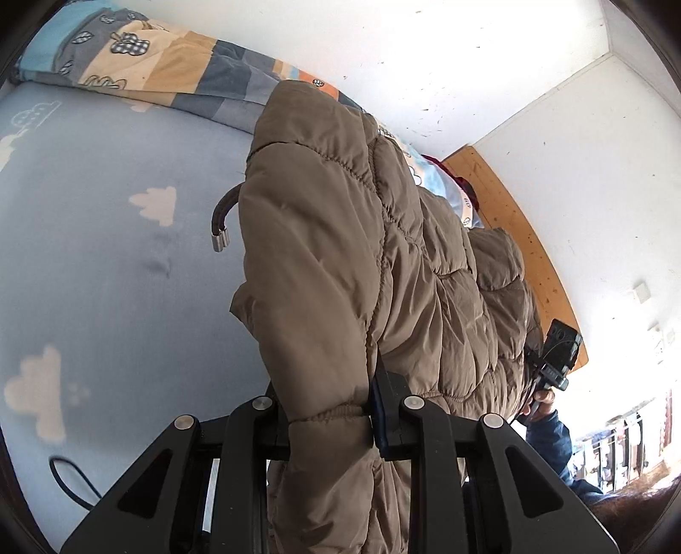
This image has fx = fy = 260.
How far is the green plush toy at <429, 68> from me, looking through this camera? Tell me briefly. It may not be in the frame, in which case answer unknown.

unknown

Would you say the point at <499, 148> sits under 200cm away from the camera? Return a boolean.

True

